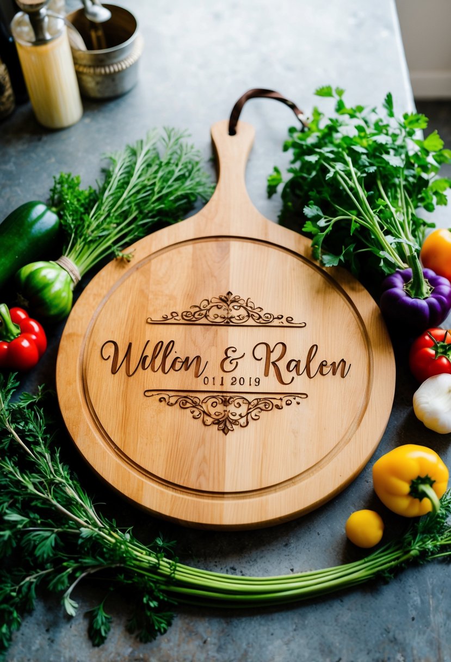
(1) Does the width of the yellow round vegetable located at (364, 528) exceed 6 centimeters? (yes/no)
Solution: no
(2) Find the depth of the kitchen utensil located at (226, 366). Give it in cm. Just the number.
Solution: 88.4
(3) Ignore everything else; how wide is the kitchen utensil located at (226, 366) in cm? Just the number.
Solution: 31.7
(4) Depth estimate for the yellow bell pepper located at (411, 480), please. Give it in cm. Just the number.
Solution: 79.7
